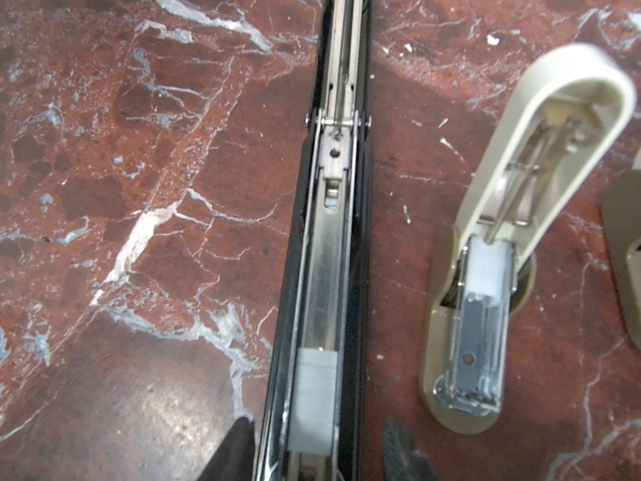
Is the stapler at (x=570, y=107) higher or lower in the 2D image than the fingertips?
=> Higher.
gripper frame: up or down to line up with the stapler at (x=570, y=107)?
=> Up.
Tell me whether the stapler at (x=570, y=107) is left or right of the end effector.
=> Right.
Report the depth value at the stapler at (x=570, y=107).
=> 7.8 cm.
